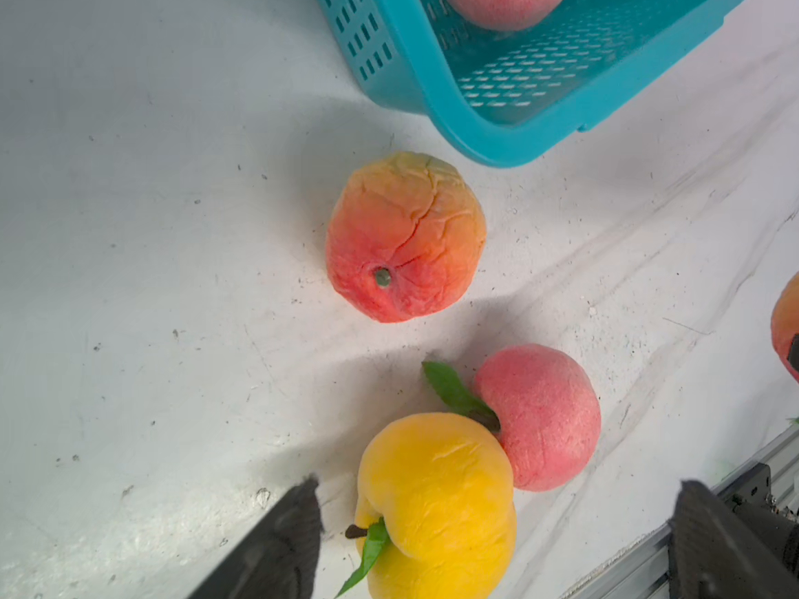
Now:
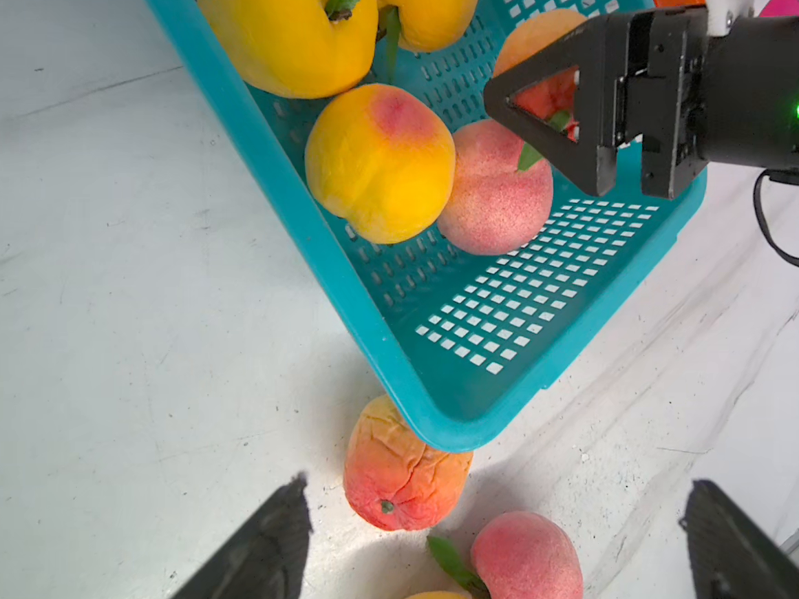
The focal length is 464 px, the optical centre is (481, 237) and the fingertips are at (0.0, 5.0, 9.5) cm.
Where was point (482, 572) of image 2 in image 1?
[489, 396]
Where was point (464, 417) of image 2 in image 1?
[497, 120]
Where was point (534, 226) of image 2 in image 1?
out of view
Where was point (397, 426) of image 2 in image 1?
[396, 175]
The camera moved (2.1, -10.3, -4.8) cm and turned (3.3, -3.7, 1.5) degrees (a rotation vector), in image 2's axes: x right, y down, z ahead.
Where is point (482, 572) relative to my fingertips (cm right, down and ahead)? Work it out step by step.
Same point in image 1: (489, 396)
Lens distortion: small, but non-square pixels can throw off triangulation
Estimated depth ≈ 28.4 cm
Right of the camera ≈ 0.0 cm
Down from the camera ≈ 19.2 cm
From the fingertips = (right, down, depth) − fingertips = (0.0, 19.2, 28.4) − (0.0, 5.0, 9.5) = (0.0, 14.2, 18.9) cm
Would the fingertips close on that exact spot? no
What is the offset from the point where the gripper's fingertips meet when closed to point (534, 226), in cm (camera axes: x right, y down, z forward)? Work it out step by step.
Same point in image 1: out of view, so can't triangulate
Estimated depth ≈ 27.7 cm
Right of the camera = (x − centre x) × depth ÷ focal length = (534 − 481) × 27.7 ÷ 464 = 3.2 cm
Down from the camera = (y − centre y) × depth ÷ focal length = (226 − 237) × 27.7 ÷ 464 = -0.7 cm
From the fingertips = (right, down, depth) − fingertips = (3.2, -0.7, 27.7) − (0.0, 5.0, 9.5) = (3.2, -5.7, 18.2) cm
Would the fingertips close on that exact spot? no
